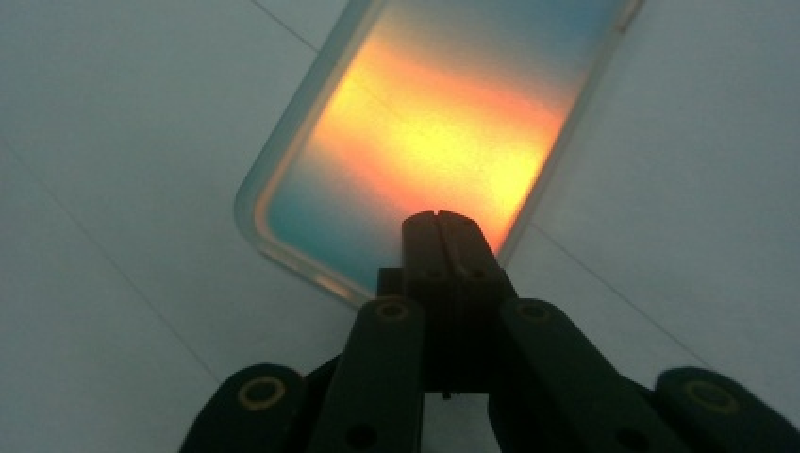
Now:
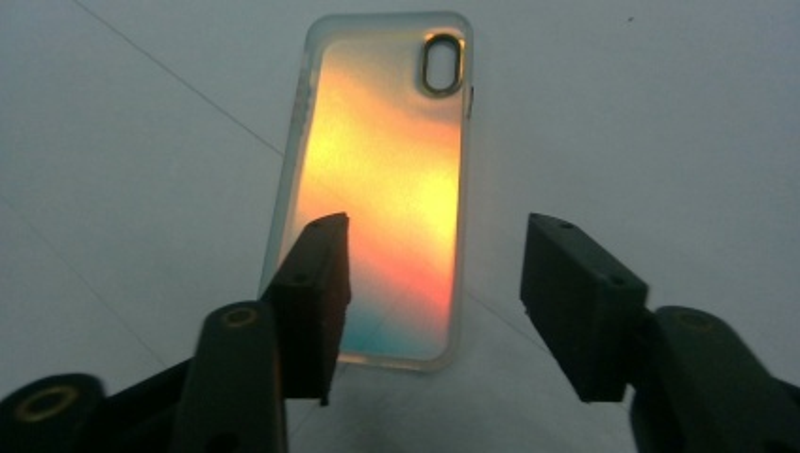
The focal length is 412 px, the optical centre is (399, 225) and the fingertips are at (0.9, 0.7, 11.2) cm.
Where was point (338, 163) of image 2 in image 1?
[401, 70]
